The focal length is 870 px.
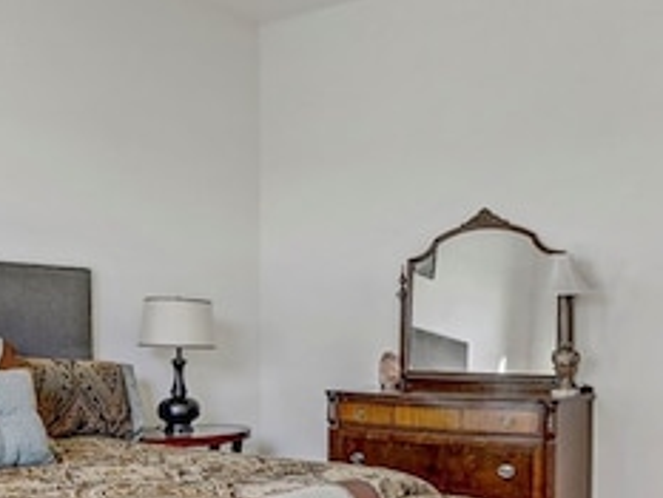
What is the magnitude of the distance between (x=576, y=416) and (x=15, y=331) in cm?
242

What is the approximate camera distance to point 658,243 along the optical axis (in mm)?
3713

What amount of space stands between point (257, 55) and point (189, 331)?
6.23 ft

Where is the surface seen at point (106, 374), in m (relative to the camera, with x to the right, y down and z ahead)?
(-0.93, 0.55, 3.78)

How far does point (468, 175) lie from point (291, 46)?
142 cm

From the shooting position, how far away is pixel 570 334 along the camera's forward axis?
3852mm

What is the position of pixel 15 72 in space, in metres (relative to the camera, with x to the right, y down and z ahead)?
(-1.33, -0.73, 4.07)

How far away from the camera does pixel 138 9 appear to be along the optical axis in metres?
4.62

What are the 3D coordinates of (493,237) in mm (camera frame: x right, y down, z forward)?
(799, -45, 4185)

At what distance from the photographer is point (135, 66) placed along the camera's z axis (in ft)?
15.0

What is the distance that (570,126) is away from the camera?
13.2 feet

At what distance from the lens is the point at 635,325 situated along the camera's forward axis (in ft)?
12.3

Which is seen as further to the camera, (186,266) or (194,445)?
(186,266)

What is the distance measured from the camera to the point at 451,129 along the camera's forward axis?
4.44m

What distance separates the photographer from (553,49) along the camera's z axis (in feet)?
13.6

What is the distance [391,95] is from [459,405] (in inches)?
71.3

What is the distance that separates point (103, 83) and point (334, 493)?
9.53ft

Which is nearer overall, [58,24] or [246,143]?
[58,24]

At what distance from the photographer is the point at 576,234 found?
3953 mm

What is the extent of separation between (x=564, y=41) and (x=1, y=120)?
8.26ft
